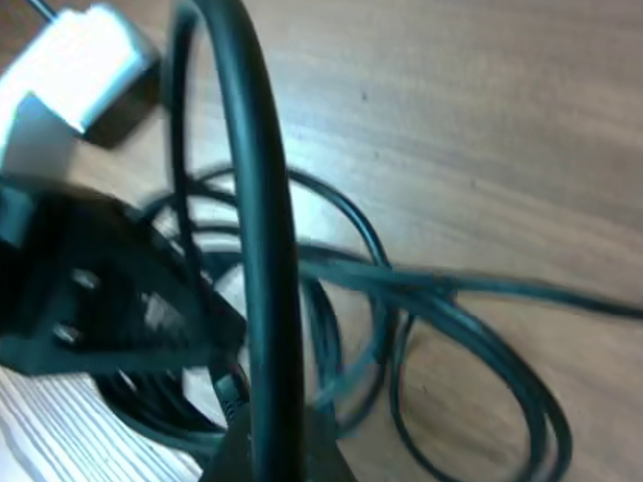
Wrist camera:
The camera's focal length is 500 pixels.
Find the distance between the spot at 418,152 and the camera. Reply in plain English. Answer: The depth is 0.387 m.
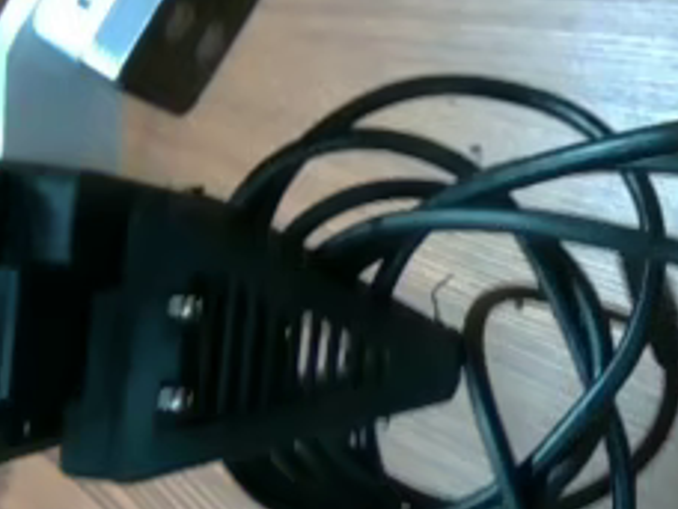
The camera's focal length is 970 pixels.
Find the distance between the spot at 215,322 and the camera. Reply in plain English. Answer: The depth is 0.229 m.
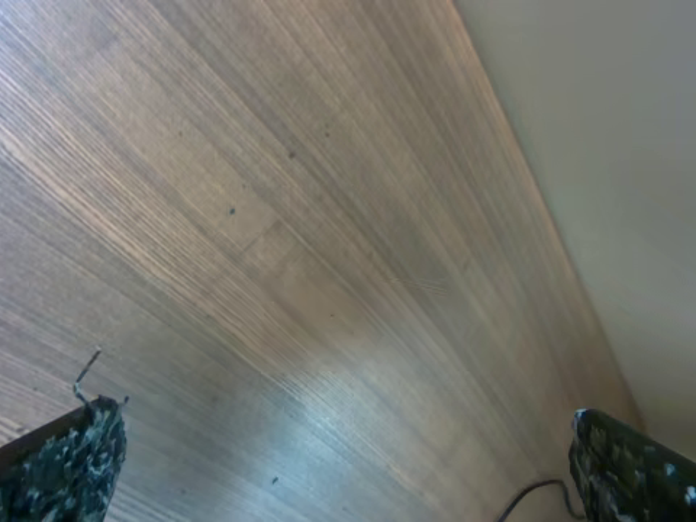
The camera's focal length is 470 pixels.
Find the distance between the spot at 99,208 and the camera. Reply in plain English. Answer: The depth is 0.307 m.
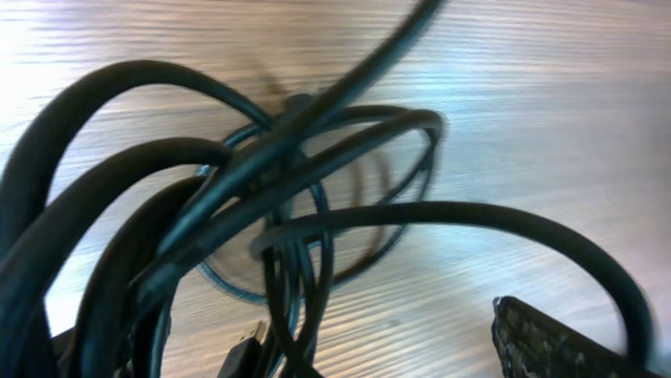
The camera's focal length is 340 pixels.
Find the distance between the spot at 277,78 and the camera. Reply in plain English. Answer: The depth is 0.157 m.
